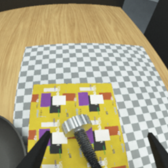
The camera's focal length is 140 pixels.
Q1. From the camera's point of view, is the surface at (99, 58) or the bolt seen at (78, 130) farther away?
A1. The more distant is the surface at (99, 58).

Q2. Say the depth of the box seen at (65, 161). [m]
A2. The depth is 0.157 m.

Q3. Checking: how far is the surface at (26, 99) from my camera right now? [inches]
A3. Estimated at 10.1 in.

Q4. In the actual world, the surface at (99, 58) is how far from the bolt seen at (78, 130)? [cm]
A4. Looks like 22.3 cm.

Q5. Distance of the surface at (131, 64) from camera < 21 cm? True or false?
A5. false

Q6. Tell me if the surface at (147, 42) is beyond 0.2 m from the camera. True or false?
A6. true

